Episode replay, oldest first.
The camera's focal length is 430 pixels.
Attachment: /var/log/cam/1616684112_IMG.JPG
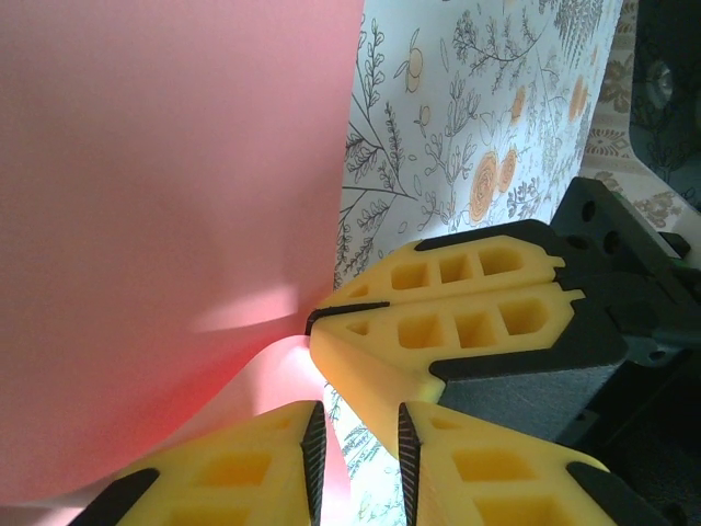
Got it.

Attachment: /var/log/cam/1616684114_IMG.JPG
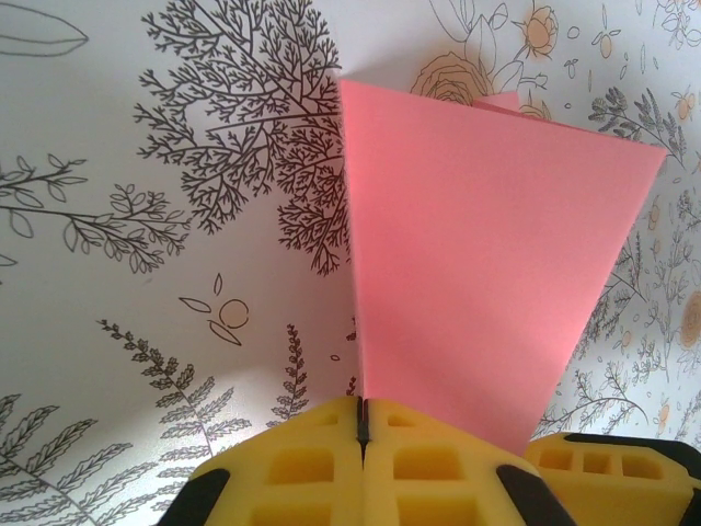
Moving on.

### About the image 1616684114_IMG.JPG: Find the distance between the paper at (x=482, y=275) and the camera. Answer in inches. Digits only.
4.8

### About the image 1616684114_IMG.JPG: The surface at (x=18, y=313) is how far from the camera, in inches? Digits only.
3.1

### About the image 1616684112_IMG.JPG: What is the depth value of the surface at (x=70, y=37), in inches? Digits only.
2.4

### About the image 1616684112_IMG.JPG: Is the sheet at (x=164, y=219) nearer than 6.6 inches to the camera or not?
yes

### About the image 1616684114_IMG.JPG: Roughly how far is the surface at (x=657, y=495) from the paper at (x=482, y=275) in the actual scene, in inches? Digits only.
3.2

